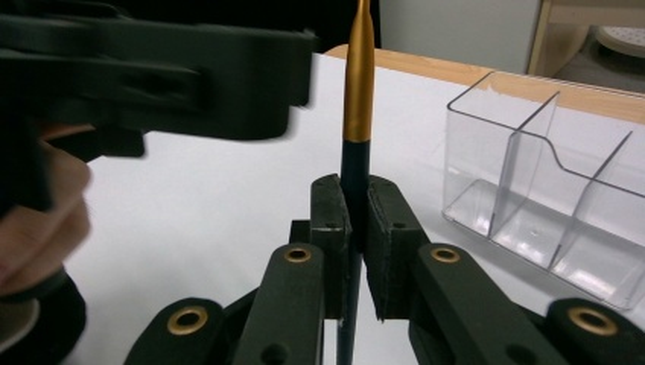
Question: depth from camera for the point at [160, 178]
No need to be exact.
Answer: 392 mm

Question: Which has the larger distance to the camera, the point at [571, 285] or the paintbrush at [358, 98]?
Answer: the point at [571, 285]

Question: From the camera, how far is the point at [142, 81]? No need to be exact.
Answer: 73 mm

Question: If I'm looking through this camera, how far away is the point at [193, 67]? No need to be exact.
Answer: 71 mm

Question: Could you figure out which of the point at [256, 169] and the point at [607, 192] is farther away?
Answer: the point at [256, 169]

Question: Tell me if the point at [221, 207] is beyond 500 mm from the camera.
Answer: no

